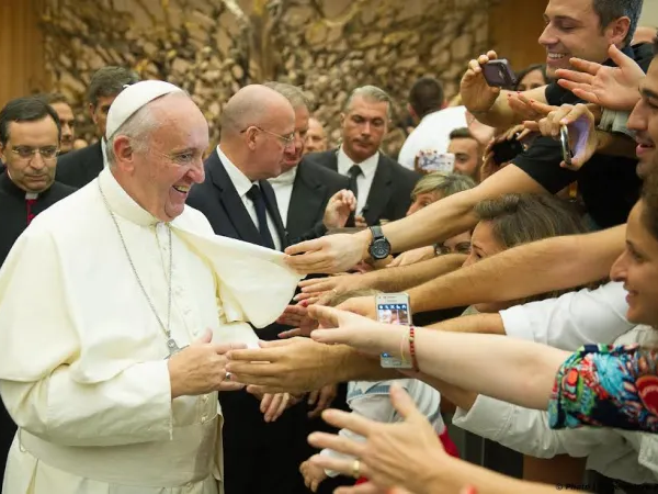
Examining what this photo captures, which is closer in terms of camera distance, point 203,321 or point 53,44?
point 203,321

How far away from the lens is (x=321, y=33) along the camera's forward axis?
1025 centimetres

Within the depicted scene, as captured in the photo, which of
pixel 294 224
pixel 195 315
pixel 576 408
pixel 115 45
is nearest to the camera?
pixel 576 408

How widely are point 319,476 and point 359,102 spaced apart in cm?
350

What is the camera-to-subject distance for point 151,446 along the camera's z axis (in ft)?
10.7

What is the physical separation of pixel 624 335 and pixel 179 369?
127 centimetres

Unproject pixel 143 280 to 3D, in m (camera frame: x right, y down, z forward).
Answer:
(-0.57, 0.10, 3.36)

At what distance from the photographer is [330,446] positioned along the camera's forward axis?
229 centimetres

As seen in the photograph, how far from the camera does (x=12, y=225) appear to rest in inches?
187

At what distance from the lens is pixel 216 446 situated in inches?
138

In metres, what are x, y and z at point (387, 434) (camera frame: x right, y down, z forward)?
(0.12, 0.39, 2.30)

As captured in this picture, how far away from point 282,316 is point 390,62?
679 cm

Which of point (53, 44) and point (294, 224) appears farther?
point (53, 44)

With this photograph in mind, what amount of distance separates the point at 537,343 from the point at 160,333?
1.13 metres

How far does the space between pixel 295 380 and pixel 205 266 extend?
0.63 metres

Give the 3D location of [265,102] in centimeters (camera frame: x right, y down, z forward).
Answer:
(-28, -65, 493)

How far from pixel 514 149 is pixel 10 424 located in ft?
8.01

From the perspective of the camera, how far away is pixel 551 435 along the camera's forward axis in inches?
124

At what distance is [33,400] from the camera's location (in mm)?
3076

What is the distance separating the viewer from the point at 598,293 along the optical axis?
323 cm

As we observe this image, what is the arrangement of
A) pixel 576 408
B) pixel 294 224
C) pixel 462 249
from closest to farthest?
pixel 576 408 → pixel 462 249 → pixel 294 224

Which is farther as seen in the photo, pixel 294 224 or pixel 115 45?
pixel 115 45

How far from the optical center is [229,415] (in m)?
4.46
